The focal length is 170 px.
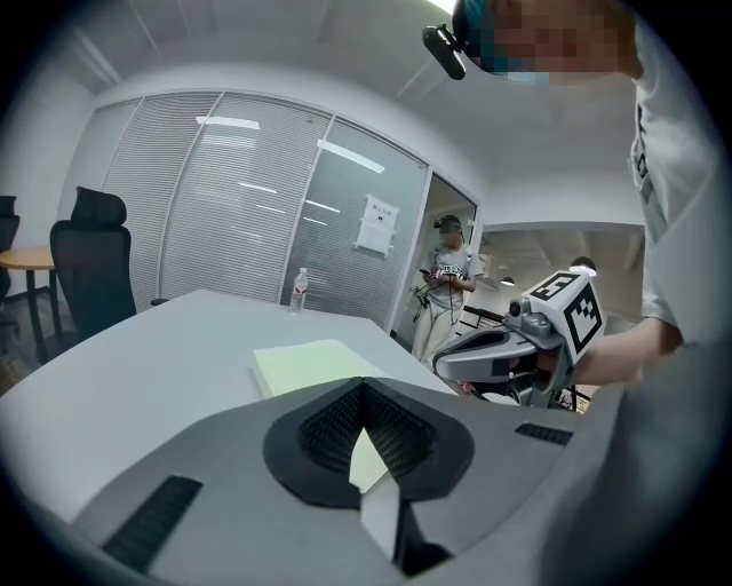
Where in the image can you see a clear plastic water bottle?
(299,288)

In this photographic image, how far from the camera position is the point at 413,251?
5.434 ft

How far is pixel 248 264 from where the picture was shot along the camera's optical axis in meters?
1.178

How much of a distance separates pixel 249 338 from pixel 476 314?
2.423 m

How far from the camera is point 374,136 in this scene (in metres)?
1.295

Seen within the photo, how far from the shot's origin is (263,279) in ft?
4.078

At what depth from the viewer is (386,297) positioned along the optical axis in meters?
1.689

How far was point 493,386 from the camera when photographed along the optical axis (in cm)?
15.4

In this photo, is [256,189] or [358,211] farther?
[358,211]

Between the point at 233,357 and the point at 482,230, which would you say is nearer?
the point at 233,357

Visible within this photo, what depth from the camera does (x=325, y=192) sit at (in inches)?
50.25

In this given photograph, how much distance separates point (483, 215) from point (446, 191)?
2.233 ft

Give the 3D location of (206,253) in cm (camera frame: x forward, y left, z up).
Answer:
(102.9, 120.7, 31.4)

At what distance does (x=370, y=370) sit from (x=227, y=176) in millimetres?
1628

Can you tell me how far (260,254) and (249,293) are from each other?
31.9cm

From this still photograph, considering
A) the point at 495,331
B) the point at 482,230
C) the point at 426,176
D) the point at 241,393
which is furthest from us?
the point at 482,230

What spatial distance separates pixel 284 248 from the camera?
4.106 ft

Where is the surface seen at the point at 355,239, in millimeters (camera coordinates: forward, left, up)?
(1451, 81, 474)
